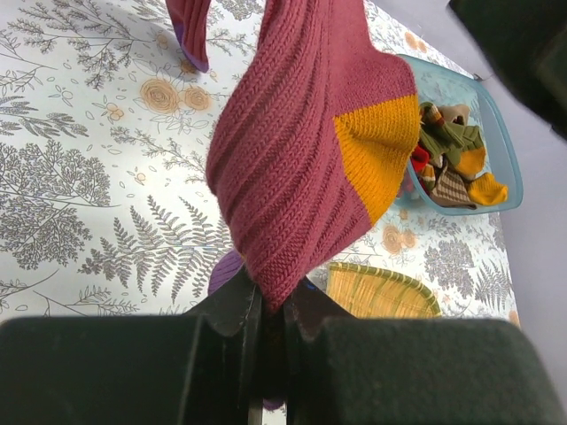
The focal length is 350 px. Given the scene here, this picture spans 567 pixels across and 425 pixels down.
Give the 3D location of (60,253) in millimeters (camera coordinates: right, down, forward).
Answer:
(-172, 30, 274)

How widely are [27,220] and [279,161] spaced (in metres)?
0.263

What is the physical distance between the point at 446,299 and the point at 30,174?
57.0 cm

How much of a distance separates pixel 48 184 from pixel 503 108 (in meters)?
0.937

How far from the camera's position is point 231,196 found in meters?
0.094

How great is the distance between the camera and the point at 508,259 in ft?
2.409

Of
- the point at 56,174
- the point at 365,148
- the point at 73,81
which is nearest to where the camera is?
the point at 365,148

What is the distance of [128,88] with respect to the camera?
1.115 feet

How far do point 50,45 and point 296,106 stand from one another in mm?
325

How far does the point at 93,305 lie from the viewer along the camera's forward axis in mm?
278

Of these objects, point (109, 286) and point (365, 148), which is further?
point (109, 286)

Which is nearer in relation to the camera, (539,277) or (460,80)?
(460,80)

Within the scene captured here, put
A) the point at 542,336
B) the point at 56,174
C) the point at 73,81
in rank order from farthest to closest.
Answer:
the point at 542,336, the point at 73,81, the point at 56,174

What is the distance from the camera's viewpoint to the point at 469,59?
81.7 cm

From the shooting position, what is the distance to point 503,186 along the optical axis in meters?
0.569

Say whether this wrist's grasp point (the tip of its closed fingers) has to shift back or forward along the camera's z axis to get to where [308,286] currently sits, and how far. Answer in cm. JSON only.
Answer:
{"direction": "back", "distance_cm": 5.1}

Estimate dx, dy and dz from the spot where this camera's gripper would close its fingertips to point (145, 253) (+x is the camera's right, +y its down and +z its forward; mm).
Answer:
(-116, 16, 162)

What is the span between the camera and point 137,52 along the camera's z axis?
13.97 inches

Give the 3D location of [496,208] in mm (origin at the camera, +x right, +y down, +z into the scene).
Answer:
(356, -12, 556)

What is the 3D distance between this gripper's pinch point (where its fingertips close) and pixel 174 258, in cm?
20.0

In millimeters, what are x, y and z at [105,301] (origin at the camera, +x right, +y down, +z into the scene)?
(-140, 71, 284)

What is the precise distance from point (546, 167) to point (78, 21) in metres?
0.855

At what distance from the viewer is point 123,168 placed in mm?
318

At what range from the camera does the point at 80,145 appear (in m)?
0.302

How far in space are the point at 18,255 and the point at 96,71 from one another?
182 millimetres

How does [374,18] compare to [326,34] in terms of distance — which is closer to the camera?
[326,34]

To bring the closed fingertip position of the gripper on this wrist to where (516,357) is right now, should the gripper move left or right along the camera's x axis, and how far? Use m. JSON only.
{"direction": "right", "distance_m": 0.023}
